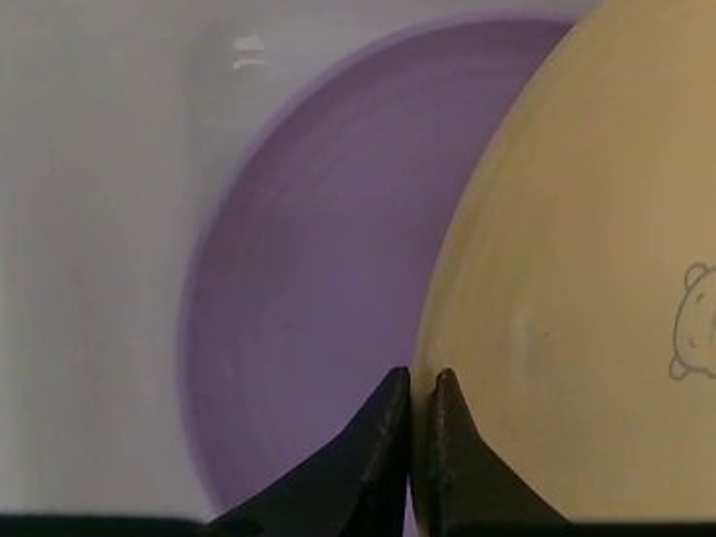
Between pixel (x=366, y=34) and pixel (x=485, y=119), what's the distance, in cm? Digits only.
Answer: 4.3
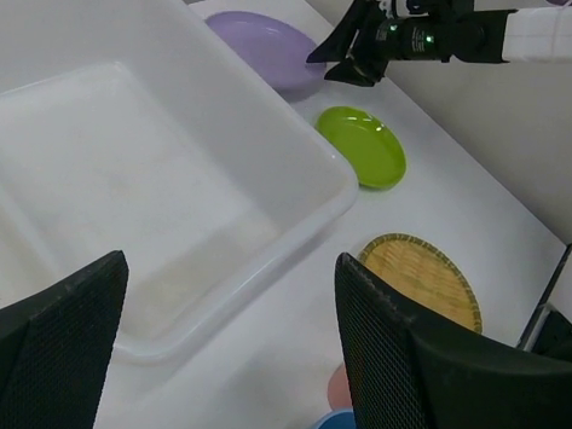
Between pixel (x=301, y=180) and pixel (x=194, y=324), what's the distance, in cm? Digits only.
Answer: 23.5
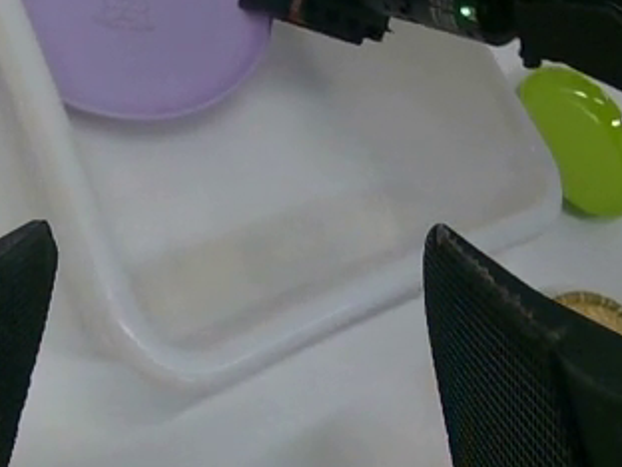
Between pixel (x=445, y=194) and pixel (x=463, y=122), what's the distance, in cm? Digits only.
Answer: 5.5
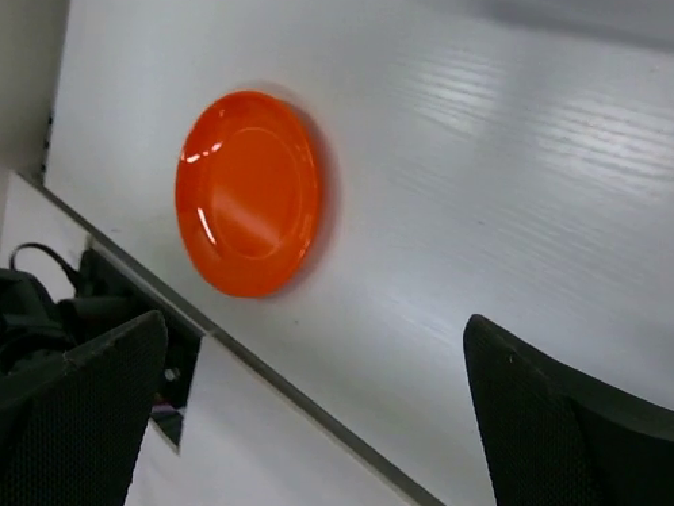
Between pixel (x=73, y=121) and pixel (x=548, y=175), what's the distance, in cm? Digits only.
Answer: 49.9
